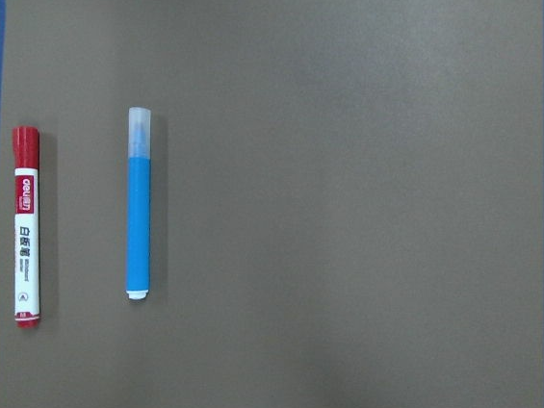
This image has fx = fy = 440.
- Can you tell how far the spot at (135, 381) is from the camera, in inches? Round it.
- About 12 in.
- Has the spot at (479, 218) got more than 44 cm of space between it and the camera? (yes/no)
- No.
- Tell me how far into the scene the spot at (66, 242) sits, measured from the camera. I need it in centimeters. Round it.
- About 33 cm.
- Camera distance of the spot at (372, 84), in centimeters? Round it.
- About 31 cm.
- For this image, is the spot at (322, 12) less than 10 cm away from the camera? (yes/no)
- No.
